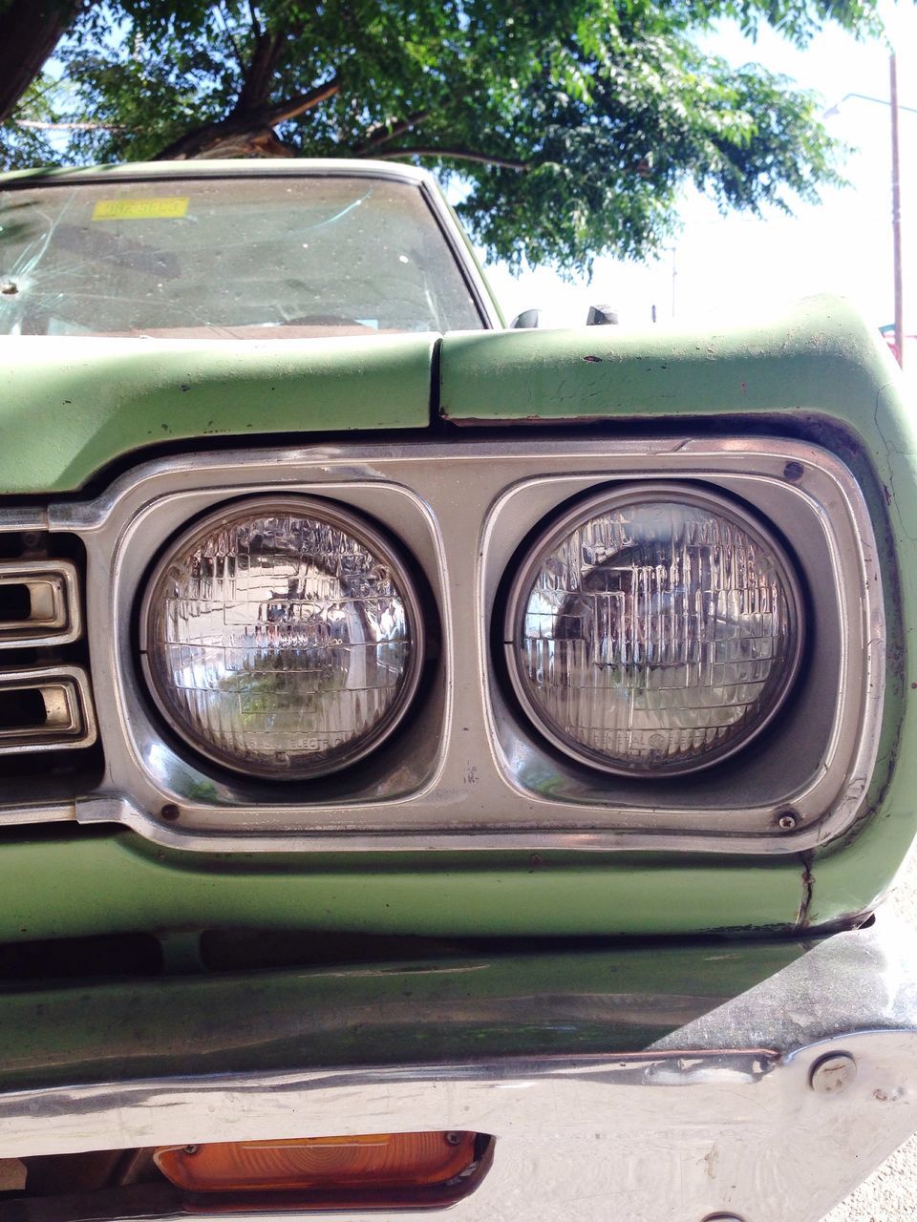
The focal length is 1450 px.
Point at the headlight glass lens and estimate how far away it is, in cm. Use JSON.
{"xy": [654, 629], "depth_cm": 68.4}
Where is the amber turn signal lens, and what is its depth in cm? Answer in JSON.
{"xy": [318, 1162], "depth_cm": 70.0}
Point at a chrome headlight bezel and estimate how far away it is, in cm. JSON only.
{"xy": [614, 502], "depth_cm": 68.3}
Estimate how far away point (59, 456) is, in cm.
65.9
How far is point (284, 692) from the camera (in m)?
0.69
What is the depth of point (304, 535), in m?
0.69
